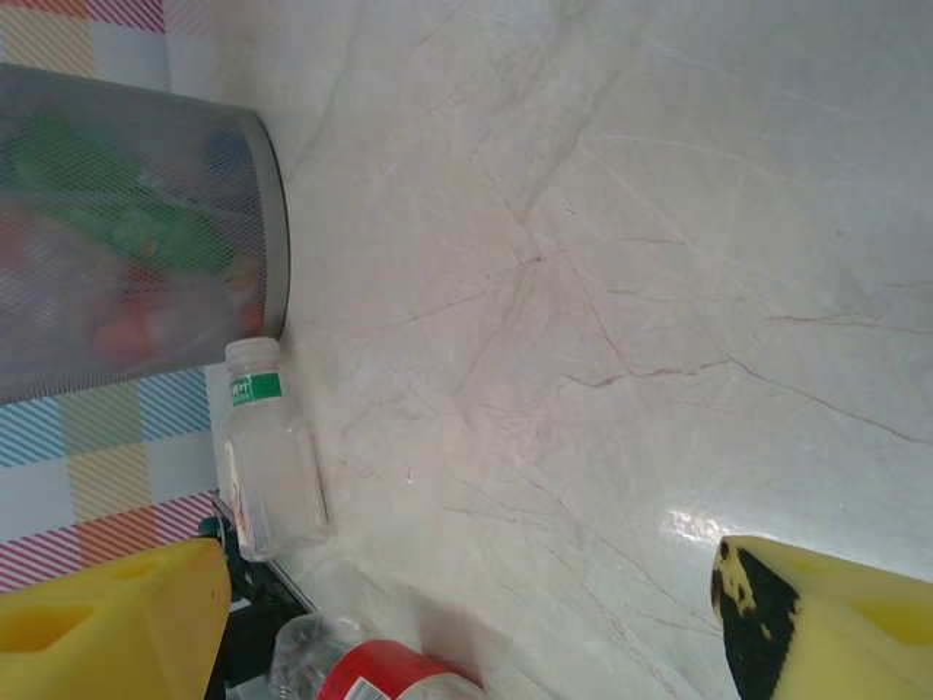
Q: so where's the green label relative to the camera? x, y, z please, in meters, axes x right, y down, z forward.
A: -0.153, 0.026, 0.425
